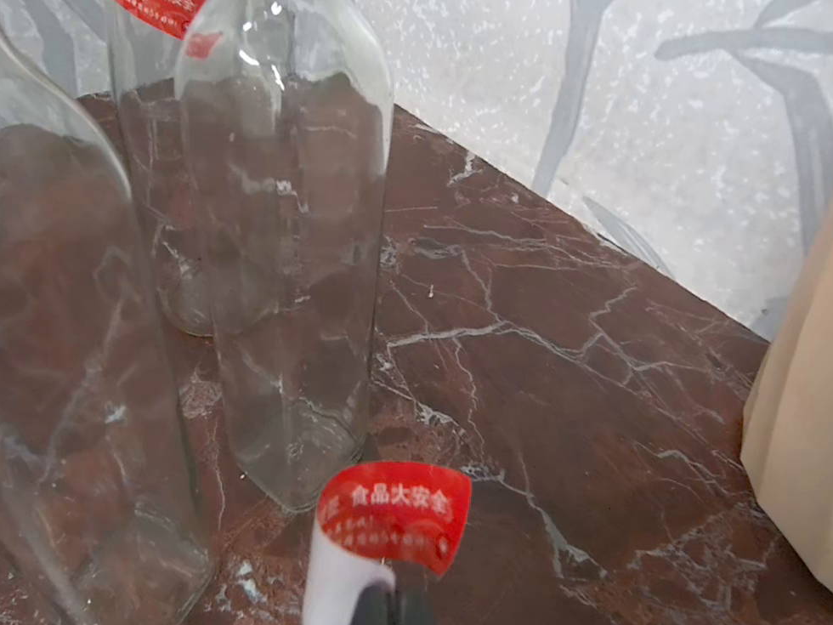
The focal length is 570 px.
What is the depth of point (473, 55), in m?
0.532
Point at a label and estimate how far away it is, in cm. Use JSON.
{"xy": [392, 510], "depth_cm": 11.3}
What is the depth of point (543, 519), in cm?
27.6
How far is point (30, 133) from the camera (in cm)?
11.4
